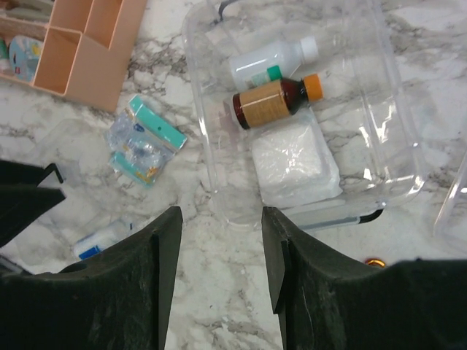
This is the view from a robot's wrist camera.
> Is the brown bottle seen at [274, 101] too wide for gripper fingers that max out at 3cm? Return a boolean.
true
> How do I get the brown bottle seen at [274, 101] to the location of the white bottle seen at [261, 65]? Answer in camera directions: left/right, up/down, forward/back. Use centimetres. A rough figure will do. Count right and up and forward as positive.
[-1, 4, 1]
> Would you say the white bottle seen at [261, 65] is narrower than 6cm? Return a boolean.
true
